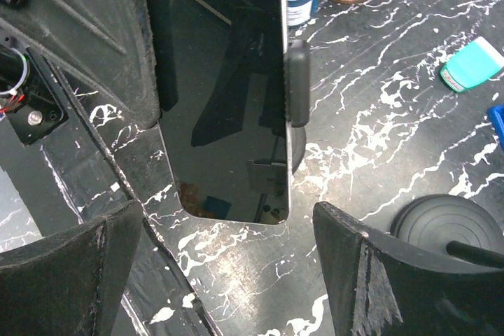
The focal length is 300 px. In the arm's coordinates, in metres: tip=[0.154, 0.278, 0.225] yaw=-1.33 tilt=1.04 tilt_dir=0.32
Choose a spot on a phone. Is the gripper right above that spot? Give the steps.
Phone: pixel (220, 38)
Going straight down, the gripper lands at: (235, 209)
Error right in the image: about 0.003 m
Error up in the image: about 0.071 m
Image right, in the arm's axes = (cos(yaw), sin(yaw)) = (cos(-1.33), sin(-1.33)) = (0.238, -0.971)
Image up, in the arm's axes = (-sin(yaw), cos(yaw)) = (0.971, 0.238)
Move = error right * image right + error up * image up = 0.003 * (0.238, -0.971) + 0.071 * (0.971, 0.238) = (0.070, 0.014) m
New position = tip + move = (0.154, 0.278) + (0.070, 0.014) = (0.224, 0.292) m
Length of the move = sqrt(0.070^2 + 0.014^2) = 0.071 m
Lined up (within 0.02 m)? 0.071 >= 0.02, so no
